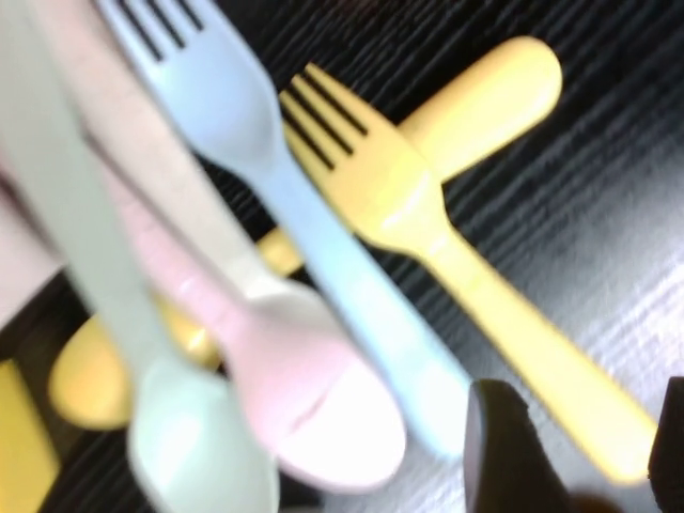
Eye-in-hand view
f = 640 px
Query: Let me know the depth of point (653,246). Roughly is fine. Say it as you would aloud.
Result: eight inches
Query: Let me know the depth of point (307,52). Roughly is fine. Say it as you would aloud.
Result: seven inches
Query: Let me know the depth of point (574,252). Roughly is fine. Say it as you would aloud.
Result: eight inches
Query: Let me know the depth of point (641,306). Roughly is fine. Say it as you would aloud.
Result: eight inches
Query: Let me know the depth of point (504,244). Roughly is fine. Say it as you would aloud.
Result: eight inches
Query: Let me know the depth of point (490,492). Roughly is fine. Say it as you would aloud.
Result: three inches
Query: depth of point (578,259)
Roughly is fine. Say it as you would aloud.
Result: eight inches
